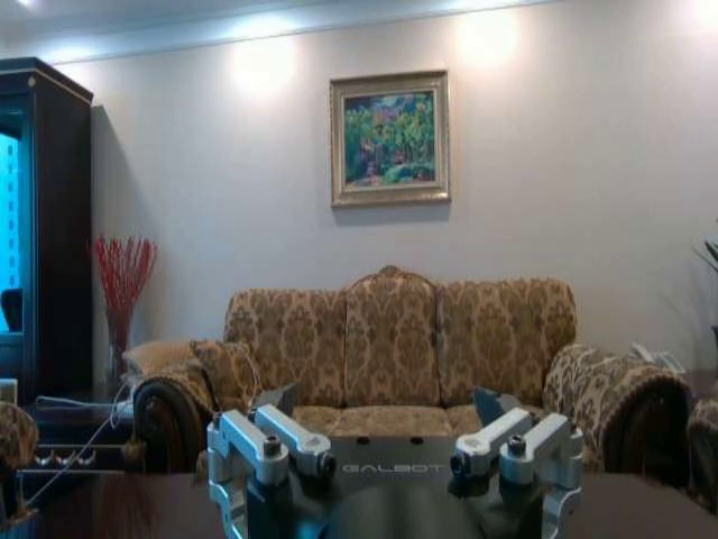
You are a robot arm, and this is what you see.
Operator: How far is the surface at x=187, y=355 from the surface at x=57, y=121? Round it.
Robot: The surface at x=187, y=355 and the surface at x=57, y=121 are 1.5 metres apart.
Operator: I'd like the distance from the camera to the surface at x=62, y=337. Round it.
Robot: The estimated depth of the surface at x=62, y=337 from the camera is 2.4 metres.
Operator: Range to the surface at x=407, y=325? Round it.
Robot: The camera is separated from the surface at x=407, y=325 by 2.1 metres.
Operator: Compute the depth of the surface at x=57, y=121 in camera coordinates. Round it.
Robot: The camera is separated from the surface at x=57, y=121 by 2.4 metres.
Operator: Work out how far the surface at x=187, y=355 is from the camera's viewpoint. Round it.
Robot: The surface at x=187, y=355 is at a depth of 2.1 metres.
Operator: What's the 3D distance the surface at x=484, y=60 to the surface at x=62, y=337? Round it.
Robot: Measured point to point, the surface at x=484, y=60 and the surface at x=62, y=337 are 3.1 metres apart.
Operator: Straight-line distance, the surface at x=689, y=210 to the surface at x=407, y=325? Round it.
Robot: Taking depth into account, the surface at x=689, y=210 and the surface at x=407, y=325 are 1.8 metres apart.
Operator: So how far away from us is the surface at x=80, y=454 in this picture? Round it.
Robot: The distance between the lens and the surface at x=80, y=454 is 1.7 metres.
